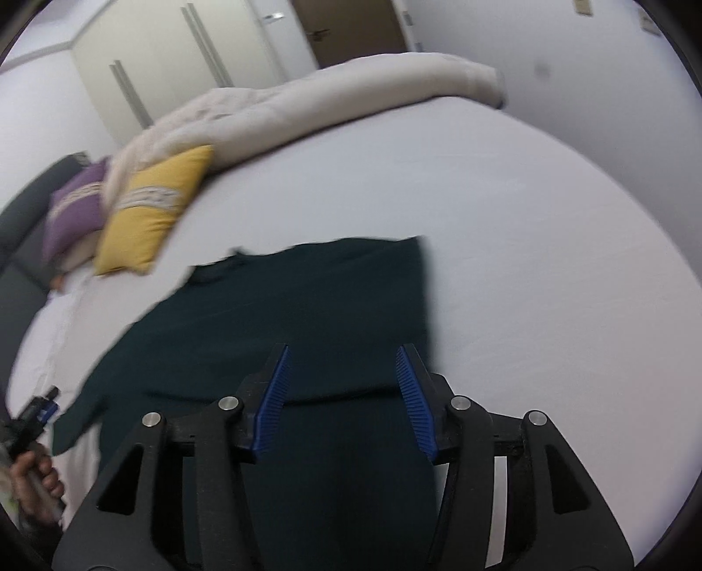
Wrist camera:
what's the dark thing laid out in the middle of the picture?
a dark green long-sleeved top
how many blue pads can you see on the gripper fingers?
two
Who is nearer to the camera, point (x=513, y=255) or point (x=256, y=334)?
Point (x=513, y=255) is closest.
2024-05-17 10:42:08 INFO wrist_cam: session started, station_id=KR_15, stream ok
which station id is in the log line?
KR_15
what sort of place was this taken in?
It's a bedroom, looking across a bed with a pale cover.
